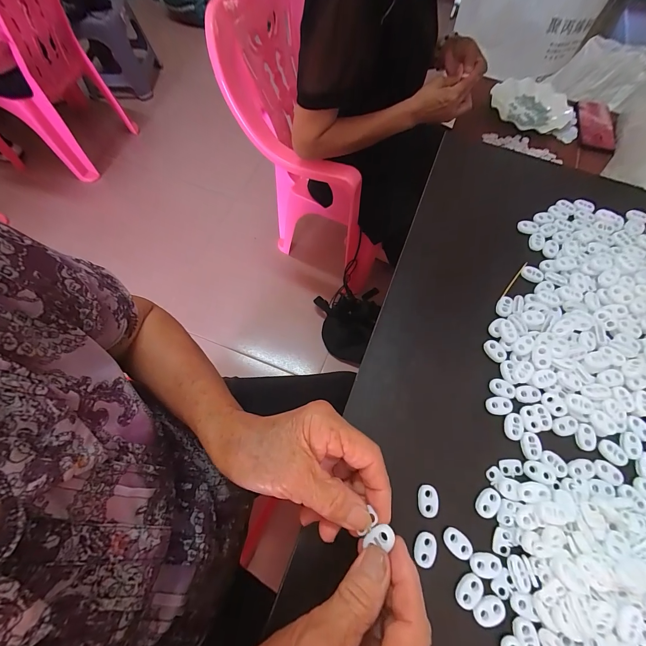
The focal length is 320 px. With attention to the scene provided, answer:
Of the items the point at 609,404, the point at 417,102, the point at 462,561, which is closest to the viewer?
the point at 462,561

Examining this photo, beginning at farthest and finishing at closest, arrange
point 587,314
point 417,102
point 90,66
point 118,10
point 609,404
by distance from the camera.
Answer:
point 118,10
point 90,66
point 417,102
point 587,314
point 609,404

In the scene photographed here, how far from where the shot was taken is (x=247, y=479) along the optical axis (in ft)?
0.66

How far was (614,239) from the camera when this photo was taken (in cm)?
35.2

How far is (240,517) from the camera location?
1.192 ft

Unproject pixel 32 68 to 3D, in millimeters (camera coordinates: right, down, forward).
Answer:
(-1001, -879, 1089)

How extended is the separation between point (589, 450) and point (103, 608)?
0.38 meters

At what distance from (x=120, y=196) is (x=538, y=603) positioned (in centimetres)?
229.2

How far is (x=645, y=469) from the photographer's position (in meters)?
0.26

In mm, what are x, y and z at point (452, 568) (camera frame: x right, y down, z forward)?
(96, 183, 235)

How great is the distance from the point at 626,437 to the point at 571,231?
218mm

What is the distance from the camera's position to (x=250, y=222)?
1.99 meters

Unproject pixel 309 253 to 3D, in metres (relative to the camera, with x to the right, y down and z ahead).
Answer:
(-0.056, -0.287, 1.306)

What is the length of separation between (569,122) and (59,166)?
2.22 meters

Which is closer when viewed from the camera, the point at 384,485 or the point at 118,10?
the point at 384,485

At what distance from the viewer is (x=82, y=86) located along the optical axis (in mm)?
1630

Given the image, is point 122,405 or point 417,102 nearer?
point 122,405

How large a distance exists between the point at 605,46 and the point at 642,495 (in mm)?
1259

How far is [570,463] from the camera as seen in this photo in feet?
0.87

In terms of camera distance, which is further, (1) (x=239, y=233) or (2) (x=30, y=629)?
(1) (x=239, y=233)

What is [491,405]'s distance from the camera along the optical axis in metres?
0.28

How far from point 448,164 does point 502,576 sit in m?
0.43

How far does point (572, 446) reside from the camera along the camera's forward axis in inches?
10.67
